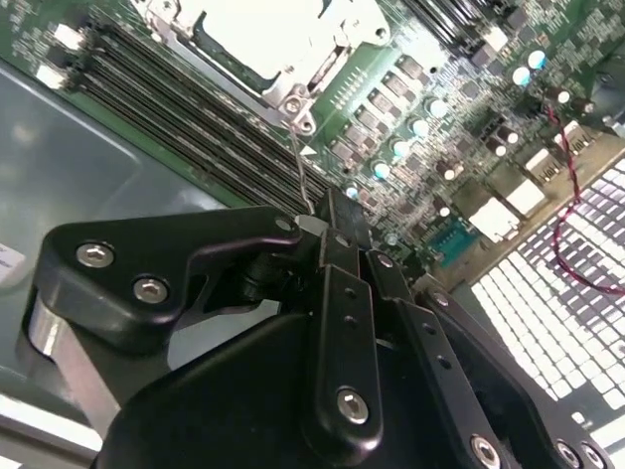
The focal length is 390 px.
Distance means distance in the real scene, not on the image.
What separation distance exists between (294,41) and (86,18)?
8.9 cm

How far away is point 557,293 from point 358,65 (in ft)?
0.460

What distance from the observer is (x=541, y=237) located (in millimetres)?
194

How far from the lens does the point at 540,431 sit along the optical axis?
80mm

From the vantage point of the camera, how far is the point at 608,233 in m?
0.166

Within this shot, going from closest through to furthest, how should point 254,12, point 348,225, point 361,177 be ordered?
point 348,225
point 254,12
point 361,177

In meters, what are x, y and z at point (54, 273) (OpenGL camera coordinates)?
(-0.044, -0.007, -0.066)

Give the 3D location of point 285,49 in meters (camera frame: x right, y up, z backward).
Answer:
(-0.012, 0.086, -0.182)

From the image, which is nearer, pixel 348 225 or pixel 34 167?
pixel 348 225

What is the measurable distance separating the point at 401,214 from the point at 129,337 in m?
0.190

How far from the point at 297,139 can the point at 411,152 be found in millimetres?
63

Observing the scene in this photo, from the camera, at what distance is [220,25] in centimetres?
17.5

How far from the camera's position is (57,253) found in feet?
0.222

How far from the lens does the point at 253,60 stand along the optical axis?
0.183 m

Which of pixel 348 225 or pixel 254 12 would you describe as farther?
pixel 254 12

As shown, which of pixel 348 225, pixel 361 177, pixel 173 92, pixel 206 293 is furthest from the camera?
pixel 361 177

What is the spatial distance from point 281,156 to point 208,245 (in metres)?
0.132

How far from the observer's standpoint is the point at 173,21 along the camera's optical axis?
176 millimetres

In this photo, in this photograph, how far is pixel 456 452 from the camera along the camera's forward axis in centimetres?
6.2

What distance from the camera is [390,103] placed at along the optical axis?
19.4cm

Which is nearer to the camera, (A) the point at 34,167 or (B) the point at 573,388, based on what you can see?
(B) the point at 573,388

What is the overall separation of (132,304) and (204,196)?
165mm

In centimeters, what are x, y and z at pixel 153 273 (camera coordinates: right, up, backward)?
(-3.0, -0.7, -7.4)
